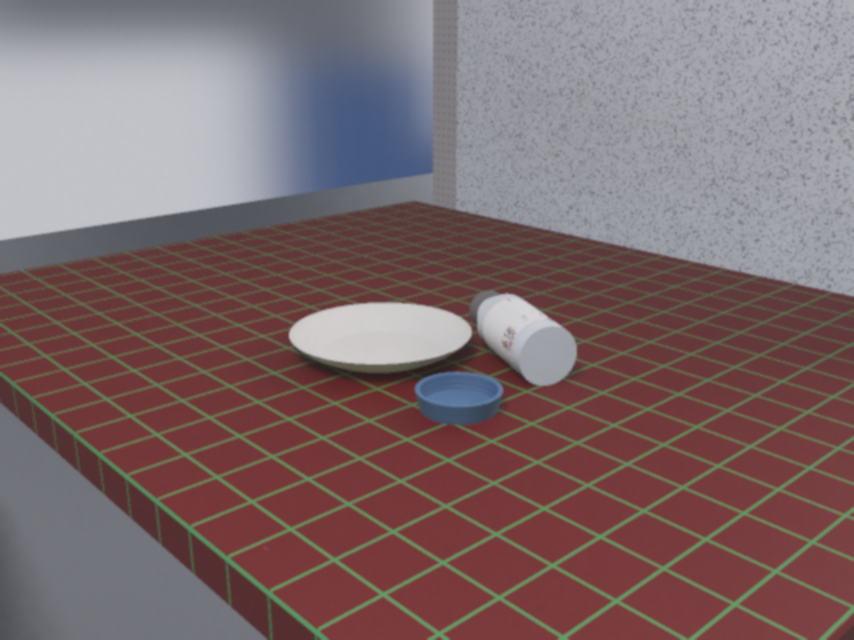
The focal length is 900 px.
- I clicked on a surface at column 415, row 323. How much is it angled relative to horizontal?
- 30 degrees
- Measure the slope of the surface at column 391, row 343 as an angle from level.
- 0 degrees
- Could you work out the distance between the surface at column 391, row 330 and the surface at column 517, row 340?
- 14cm
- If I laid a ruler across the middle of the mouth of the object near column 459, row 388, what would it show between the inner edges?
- 5cm
